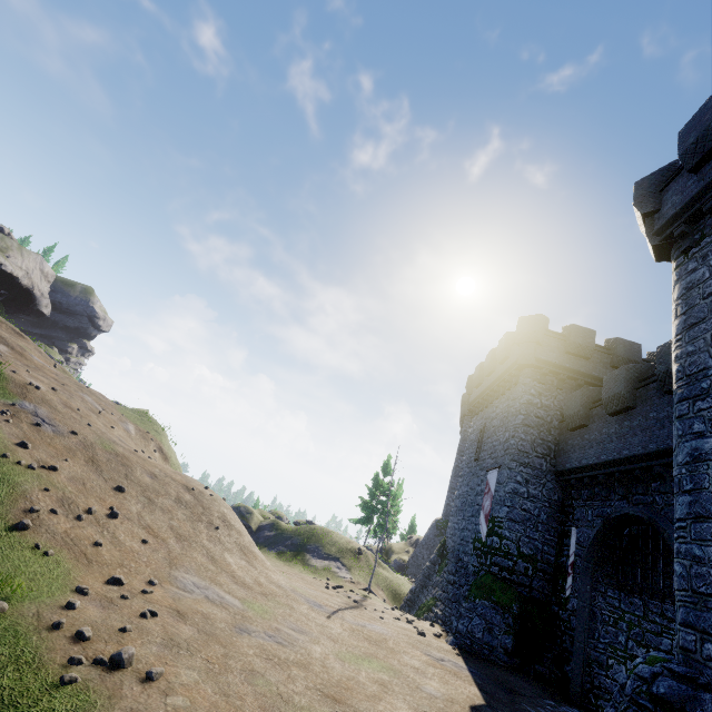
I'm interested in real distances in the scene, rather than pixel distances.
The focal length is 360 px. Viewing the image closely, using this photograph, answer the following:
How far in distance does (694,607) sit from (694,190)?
35.9 ft

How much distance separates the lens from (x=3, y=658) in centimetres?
478

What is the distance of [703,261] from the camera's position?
9883 millimetres

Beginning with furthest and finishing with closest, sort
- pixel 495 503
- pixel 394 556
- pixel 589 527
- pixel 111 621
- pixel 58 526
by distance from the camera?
pixel 394 556, pixel 495 503, pixel 589 527, pixel 58 526, pixel 111 621

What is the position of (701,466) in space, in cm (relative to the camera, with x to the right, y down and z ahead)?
(770, 247, 794)

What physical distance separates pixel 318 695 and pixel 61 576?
5565 mm

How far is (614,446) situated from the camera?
14.4 metres

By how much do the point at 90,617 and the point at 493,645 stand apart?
14764 mm

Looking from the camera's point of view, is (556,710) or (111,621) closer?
(111,621)

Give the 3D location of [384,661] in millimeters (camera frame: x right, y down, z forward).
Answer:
(776, 8350, 9734)

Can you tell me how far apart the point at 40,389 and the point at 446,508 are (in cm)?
4241

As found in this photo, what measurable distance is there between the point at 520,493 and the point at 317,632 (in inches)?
482

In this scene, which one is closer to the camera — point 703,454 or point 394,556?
point 703,454

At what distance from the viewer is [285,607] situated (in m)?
11.0

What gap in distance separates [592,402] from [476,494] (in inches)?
352

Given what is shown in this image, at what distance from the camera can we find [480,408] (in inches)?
1096

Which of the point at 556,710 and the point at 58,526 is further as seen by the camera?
the point at 556,710

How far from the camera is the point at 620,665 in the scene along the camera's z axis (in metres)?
13.2

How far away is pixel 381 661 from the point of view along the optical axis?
9648mm

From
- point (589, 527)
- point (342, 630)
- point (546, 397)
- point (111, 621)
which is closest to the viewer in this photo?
point (111, 621)

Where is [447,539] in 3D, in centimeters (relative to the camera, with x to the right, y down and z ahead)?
(642, 1280, 2491)

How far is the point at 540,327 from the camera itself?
2069 centimetres

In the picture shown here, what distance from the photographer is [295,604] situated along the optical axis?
1177cm
